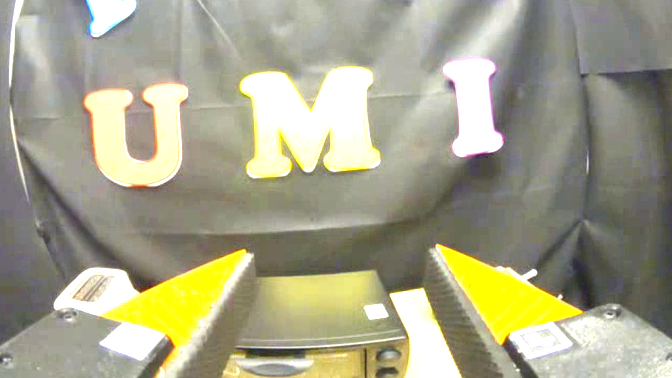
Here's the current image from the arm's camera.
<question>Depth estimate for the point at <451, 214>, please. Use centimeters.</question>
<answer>96.7cm</answer>
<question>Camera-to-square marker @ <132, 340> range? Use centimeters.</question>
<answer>7.3cm</answer>
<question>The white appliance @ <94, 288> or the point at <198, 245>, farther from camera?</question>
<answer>the point at <198, 245></answer>
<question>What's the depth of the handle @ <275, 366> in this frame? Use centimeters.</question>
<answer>44.0cm</answer>
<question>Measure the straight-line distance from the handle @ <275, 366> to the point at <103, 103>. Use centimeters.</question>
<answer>87.1cm</answer>
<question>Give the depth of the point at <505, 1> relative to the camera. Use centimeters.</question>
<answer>87.2cm</answer>
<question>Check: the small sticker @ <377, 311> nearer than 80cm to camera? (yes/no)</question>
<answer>yes</answer>
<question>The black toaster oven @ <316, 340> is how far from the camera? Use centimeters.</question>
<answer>45.6cm</answer>
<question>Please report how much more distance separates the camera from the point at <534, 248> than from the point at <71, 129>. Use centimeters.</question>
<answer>22.2cm</answer>
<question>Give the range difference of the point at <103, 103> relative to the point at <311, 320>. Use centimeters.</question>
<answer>28.9cm</answer>
